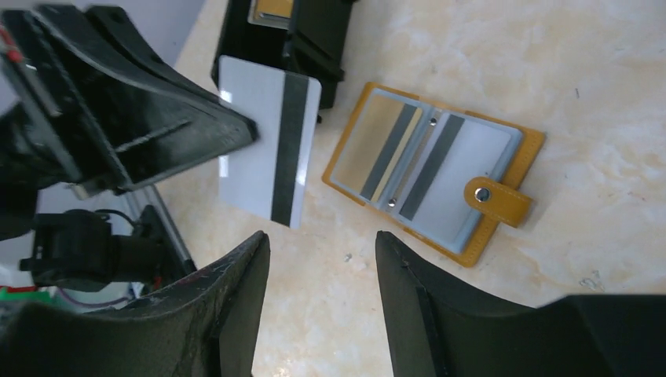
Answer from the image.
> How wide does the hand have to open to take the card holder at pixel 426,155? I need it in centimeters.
9.9 centimeters
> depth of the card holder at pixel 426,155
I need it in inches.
10.3 inches
